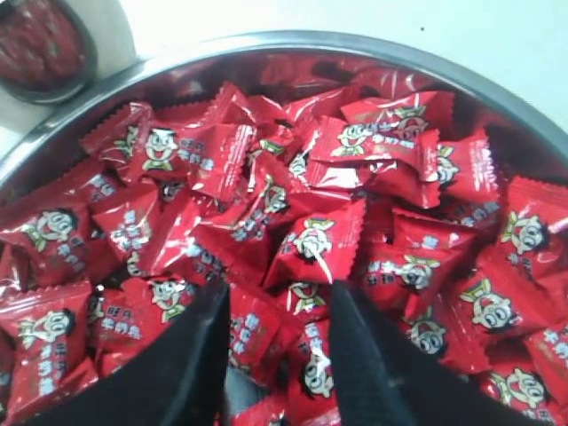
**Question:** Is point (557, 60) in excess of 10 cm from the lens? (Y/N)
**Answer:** Y

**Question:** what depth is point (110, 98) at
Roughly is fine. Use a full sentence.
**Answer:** The range from the camera to point (110, 98) is 16 cm.

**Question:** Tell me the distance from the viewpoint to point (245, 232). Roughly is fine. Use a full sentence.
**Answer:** Judging by eye, point (245, 232) is 14 cm from the camera.

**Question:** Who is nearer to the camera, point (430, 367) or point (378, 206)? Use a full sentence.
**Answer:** When point (430, 367) and point (378, 206) are compared by distance to the camera, the closer is point (430, 367).

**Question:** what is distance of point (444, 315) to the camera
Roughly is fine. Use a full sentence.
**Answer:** From where the picture was taken, point (444, 315) is about 14 cm away.

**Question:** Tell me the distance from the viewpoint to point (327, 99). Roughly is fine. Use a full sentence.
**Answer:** In camera coordinates, point (327, 99) has a depth of 17 cm.

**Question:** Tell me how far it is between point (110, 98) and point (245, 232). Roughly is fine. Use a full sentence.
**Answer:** The distance separating point (110, 98) and point (245, 232) is roughly 7 cm.

